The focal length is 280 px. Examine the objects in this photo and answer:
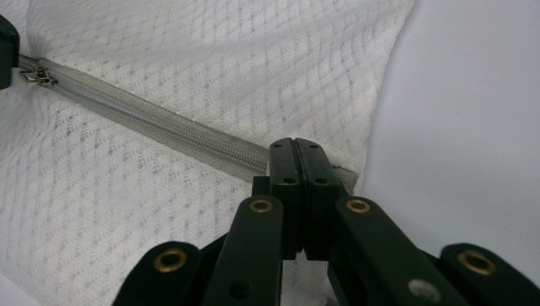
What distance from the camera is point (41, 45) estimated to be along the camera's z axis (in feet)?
0.548

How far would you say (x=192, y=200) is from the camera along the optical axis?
11.5cm

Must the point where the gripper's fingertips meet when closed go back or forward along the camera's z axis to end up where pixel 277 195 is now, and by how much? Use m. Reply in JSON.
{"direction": "back", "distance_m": 0.038}

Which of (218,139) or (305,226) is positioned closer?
(305,226)

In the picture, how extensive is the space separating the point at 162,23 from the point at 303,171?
13.6 centimetres

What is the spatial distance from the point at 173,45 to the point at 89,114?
0.187 ft

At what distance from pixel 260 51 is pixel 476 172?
10.8 centimetres

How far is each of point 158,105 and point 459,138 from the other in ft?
0.442

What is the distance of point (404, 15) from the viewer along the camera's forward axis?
0.139 m

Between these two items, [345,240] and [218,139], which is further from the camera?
[218,139]

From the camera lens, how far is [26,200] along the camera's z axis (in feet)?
0.401

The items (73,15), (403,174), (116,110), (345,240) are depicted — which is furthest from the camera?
(73,15)

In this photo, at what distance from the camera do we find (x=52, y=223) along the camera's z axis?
0.381 ft

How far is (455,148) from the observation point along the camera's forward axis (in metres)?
0.110

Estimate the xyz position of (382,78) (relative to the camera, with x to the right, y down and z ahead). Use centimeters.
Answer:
(5.2, -3.4, 12.6)

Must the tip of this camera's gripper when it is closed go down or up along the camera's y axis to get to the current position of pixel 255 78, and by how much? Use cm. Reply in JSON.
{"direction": "up", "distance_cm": 4.3}

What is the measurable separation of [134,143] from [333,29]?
11.1cm

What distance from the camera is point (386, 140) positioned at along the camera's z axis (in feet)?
0.375

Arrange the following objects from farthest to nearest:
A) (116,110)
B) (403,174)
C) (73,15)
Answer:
(73,15), (116,110), (403,174)

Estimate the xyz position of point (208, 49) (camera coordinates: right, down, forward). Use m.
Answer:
(-0.033, -0.055, 0.148)

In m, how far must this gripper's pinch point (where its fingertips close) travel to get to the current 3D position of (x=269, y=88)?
0.043

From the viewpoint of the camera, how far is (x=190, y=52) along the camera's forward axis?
5.82 inches

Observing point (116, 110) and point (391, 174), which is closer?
point (391, 174)

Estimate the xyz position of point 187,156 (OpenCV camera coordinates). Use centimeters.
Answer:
(-3.6, 0.2, 12.3)

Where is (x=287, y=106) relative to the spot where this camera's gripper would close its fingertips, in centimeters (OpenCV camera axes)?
(-0.1, -2.7, 1.2)

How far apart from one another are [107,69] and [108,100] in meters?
0.020

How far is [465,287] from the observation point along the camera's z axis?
0.167 feet
